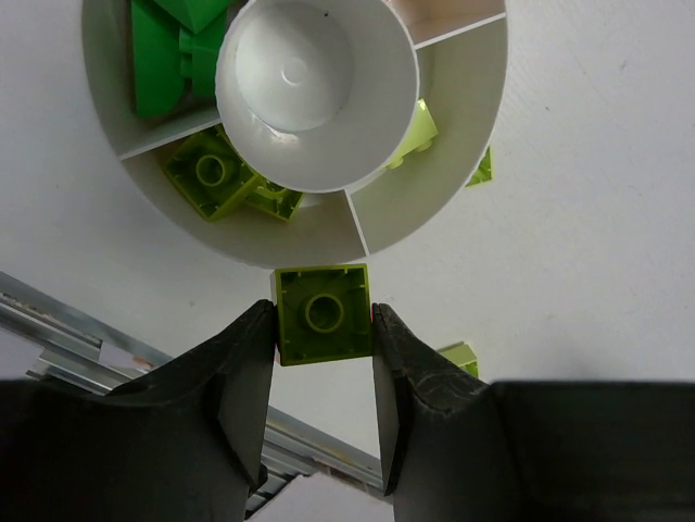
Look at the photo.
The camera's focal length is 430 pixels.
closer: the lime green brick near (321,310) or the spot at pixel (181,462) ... spot at pixel (181,462)
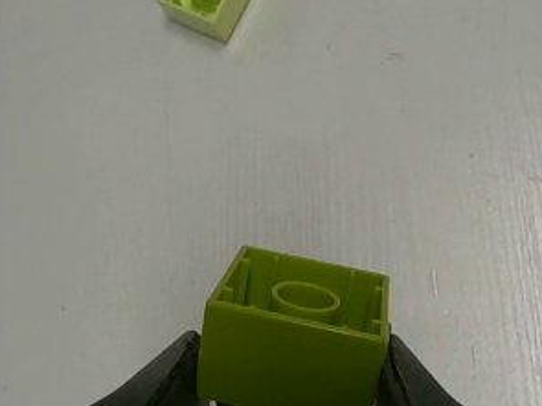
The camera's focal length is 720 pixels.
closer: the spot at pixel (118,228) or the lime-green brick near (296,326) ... lime-green brick near (296,326)
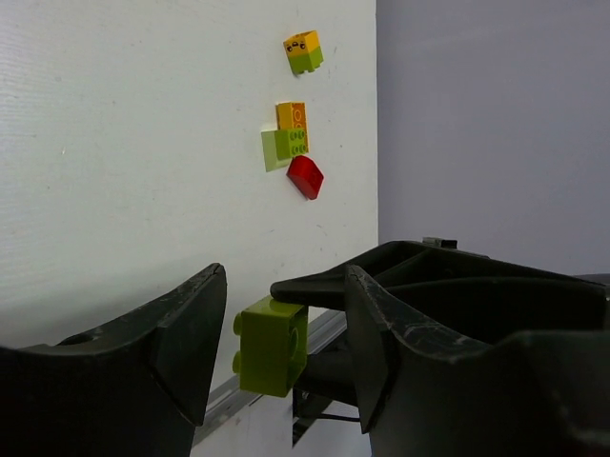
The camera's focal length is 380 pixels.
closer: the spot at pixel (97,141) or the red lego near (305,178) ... spot at pixel (97,141)
